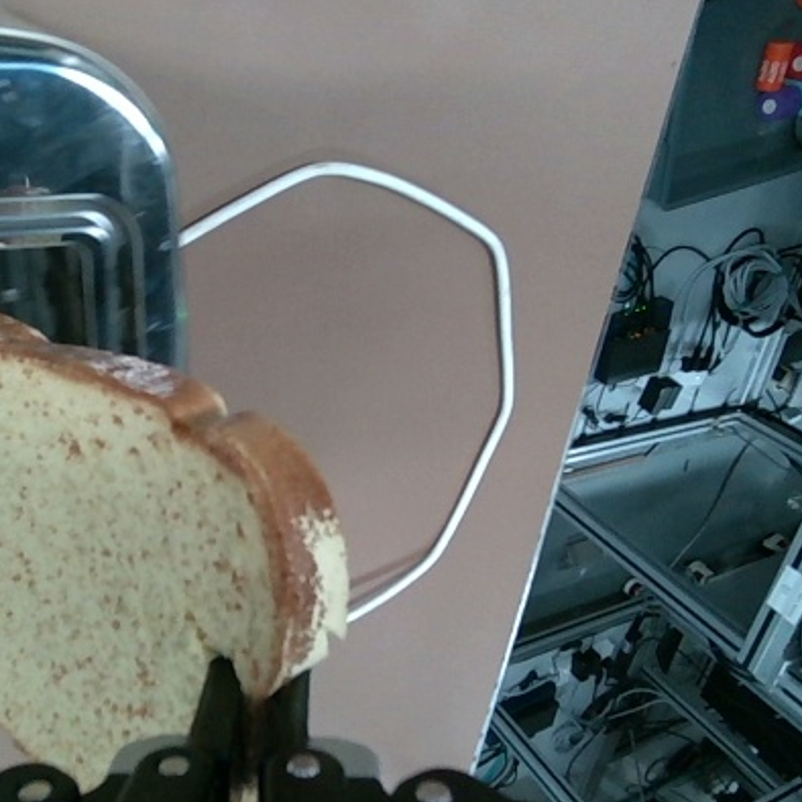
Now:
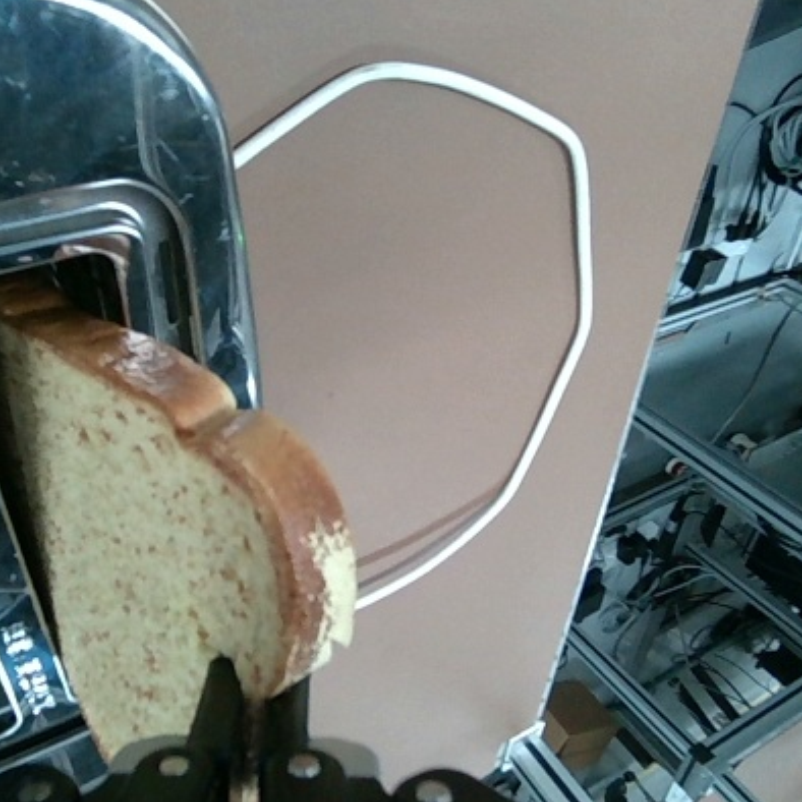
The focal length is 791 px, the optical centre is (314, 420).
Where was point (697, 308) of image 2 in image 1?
[654, 431]
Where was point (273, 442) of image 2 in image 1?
moved
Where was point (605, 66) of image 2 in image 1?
[524, 186]
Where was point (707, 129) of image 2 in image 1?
[617, 243]
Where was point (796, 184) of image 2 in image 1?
[748, 325]
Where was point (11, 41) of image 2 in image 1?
[30, 97]
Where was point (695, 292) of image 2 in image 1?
[652, 416]
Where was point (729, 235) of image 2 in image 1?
[684, 365]
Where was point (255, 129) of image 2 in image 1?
[224, 203]
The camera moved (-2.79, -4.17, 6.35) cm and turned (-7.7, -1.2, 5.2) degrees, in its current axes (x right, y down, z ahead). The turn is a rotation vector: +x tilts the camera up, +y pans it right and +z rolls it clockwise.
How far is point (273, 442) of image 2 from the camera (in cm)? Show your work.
In image 1: it moved, so can't triangulate
Estimated depth ≈ 14.0 cm
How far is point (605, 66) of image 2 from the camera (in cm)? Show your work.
In image 1: (524, 186)
Lens distortion: small
Without the rotation = (524, 186) rotated by (7.7, 1.2, -5.2) degrees = (525, 43)
Parallax in x = 525 - 605 = -80 px
Pixels from centre = 525 - 314 = 211 px
Depth = (focal length * move right - pixels from centre * move ahead) / parallax = (791 * (-2.79) - 211 * 6.35) / (-80) = (-2206.89 - 1339.85) / (-80) = -3546.74 / (-80) = 44.3 cm
